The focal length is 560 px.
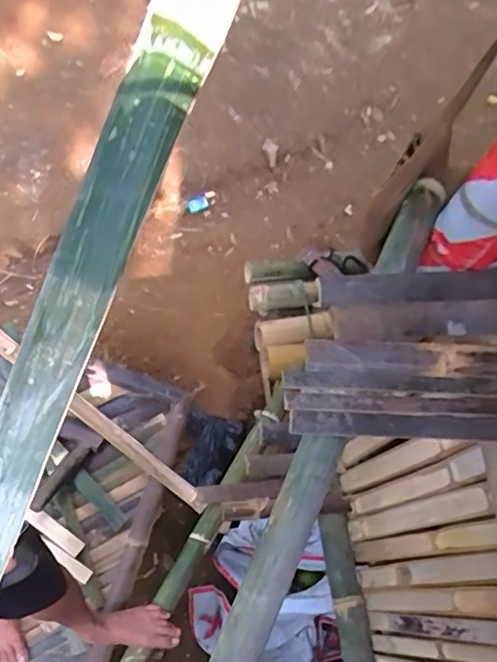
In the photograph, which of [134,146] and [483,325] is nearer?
[134,146]

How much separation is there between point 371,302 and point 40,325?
0.592 m

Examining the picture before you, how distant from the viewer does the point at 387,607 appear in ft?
3.740

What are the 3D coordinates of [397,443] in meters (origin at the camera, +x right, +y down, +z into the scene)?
(0.297, 0.248, 1.194)

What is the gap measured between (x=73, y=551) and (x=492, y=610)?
2.758 ft

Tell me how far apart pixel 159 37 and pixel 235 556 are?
66.22 inches

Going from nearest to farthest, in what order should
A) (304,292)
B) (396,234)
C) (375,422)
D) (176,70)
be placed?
(176,70), (375,422), (396,234), (304,292)

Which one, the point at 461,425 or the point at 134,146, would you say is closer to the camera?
the point at 134,146

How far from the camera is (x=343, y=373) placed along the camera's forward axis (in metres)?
0.753

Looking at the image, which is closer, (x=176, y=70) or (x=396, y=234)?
(x=176, y=70)

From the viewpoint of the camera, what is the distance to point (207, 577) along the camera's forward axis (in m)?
1.748

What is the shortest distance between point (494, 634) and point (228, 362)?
1.554 m

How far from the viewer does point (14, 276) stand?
246.0 centimetres

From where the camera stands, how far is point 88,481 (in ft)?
4.142

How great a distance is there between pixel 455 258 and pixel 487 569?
45.4cm

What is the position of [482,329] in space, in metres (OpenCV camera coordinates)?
(0.293, 0.018, 0.817)

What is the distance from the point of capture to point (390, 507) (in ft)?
3.764

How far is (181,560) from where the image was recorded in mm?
1166

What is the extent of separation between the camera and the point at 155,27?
0.291m

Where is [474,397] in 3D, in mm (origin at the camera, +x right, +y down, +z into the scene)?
(276, 98, 765)

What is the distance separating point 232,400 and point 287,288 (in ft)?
1.974

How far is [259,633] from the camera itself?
567mm

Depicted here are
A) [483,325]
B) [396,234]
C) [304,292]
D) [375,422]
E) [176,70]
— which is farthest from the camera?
[304,292]
